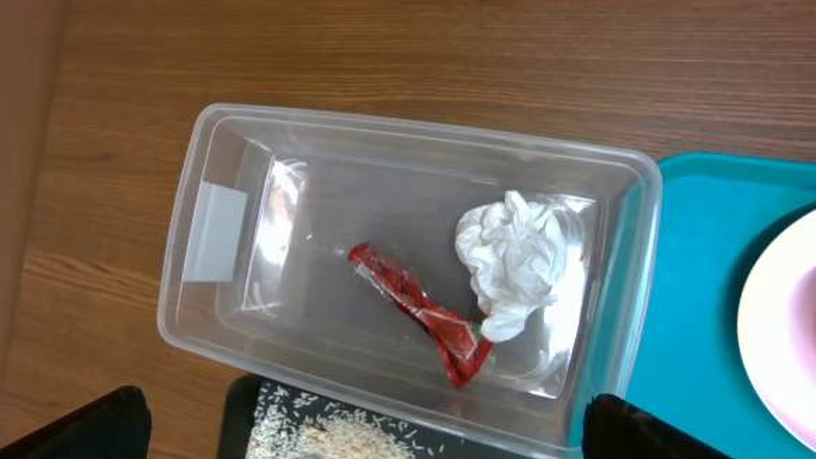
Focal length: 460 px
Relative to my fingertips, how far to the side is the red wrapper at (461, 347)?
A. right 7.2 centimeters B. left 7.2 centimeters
A
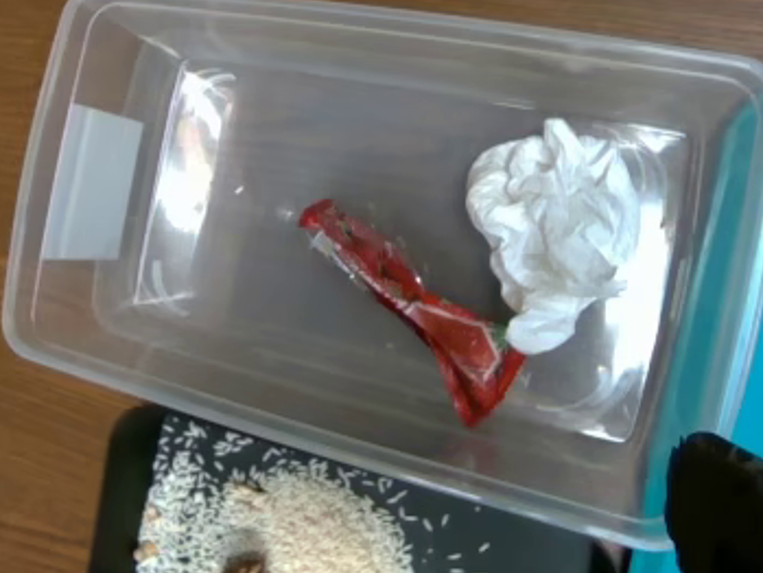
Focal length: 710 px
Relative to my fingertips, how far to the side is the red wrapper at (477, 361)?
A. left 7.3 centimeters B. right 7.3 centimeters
B
